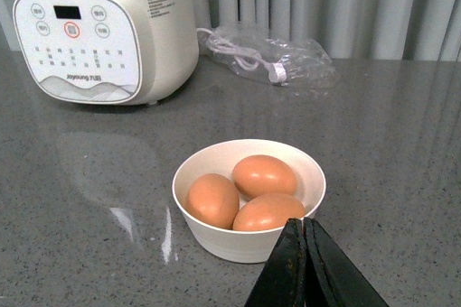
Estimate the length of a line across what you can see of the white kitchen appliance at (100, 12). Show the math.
Actual size ≈ 21.0 cm
Endpoints: (13, 20), (191, 5)
Apparent size = √((191 - 13)² + (20 - 5)²) = 179 px
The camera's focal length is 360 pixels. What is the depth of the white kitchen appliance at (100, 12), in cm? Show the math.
Distance from the camera = focal length × actual size / apparent size = 360 × 21.0 / 179 = 42.2 cm
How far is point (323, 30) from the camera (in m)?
0.691
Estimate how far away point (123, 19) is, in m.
0.396
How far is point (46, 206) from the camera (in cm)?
31.8
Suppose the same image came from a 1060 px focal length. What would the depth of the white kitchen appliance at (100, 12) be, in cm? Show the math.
Distance from the camera = focal length × actual size / apparent size = 1060 × 21.0 / 179 = 124.4 cm
